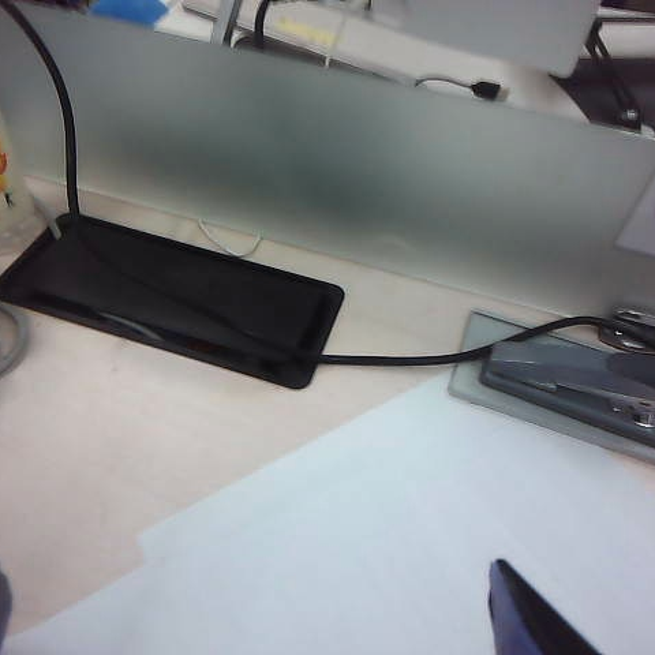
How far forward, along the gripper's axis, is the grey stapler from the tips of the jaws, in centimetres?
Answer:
roughly 27.3 cm
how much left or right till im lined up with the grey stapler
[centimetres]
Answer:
21.3 cm right
